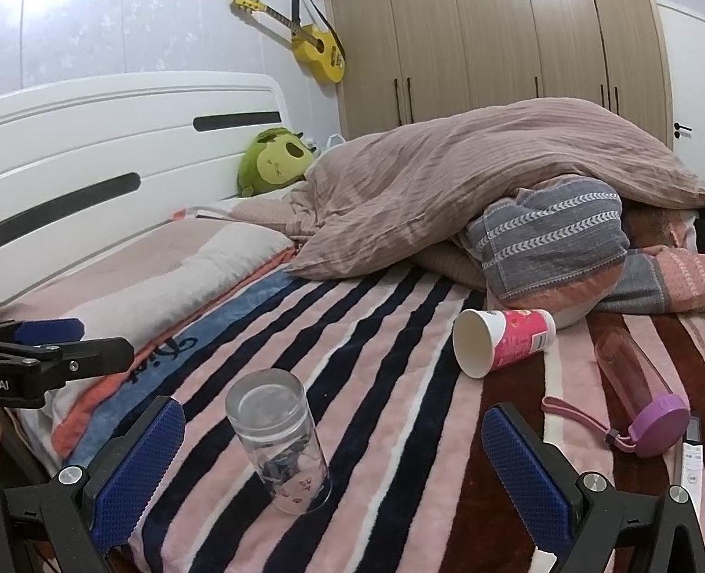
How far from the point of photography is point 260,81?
1.351 m

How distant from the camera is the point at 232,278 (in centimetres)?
67.7

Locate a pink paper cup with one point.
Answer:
[501,340]

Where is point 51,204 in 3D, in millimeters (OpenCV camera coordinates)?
(-737, -214, 634)

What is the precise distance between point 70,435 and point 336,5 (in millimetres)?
2558

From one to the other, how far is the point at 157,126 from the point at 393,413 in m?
1.064

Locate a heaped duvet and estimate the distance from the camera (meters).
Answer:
(475,184), 0.570 meters

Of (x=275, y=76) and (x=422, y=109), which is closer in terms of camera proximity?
(x=275, y=76)

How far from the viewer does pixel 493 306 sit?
1.765 ft

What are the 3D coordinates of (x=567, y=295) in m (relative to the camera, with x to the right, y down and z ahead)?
(0.303, 0.009, 0.437)

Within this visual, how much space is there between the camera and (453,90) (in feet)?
6.021

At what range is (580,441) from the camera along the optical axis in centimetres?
28.3

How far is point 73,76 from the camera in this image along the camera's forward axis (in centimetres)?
68.3

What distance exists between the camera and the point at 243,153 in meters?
1.272

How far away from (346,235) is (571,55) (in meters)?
1.888

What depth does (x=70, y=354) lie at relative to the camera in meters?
0.129

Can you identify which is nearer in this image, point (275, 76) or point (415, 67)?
point (275, 76)

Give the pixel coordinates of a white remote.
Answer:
(693, 462)

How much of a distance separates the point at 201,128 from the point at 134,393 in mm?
994

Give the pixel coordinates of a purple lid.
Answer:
(660,425)

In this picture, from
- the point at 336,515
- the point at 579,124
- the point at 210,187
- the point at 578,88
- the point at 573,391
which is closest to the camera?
the point at 336,515
